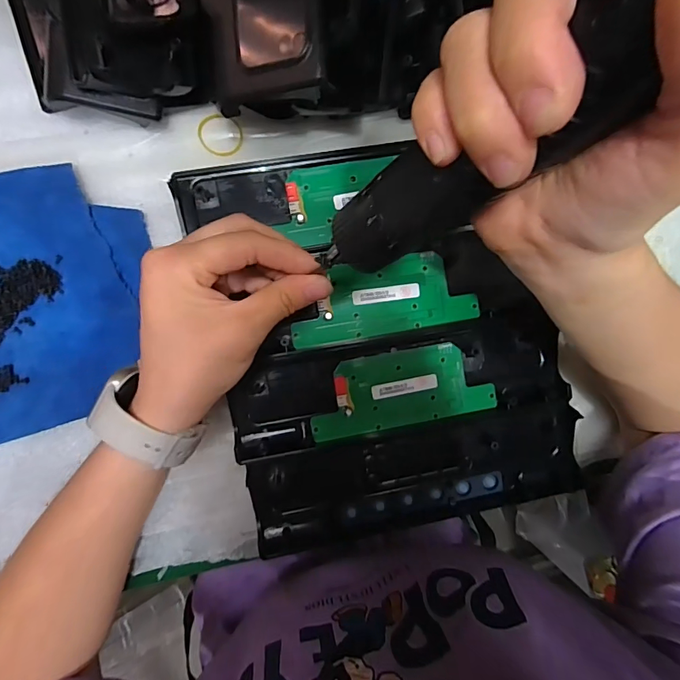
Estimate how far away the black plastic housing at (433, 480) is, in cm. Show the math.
Opposite edges: (253, 509), (573, 439)
True size ≈ 24.4 cm
Apparent size = √((573 - 253)² + (509 - 439)²) = 328 px
Focal length ≈ 430 px
Depth = focal length · true size / apparent size = 430 · 24.4 / 328 = 32.0 cm
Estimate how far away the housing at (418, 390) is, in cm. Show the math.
Opposite edges: (231, 418), (555, 351)
True size ≈ 24.3 cm
Apparent size = √((555 - 231)² + (418 - 351)²) = 331 px
Depth = focal length · true size / apparent size = 430 · 24.3 / 331 = 31.6 cm
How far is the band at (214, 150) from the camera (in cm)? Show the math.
Opposite edges: (197, 135), (243, 135)
True size ≈ 3.3 cm
Apparent size = 243 - 197 = 46 px
Depth = focal length · true size / apparent size = 430 · 3.3 / 46 = 30.8 cm
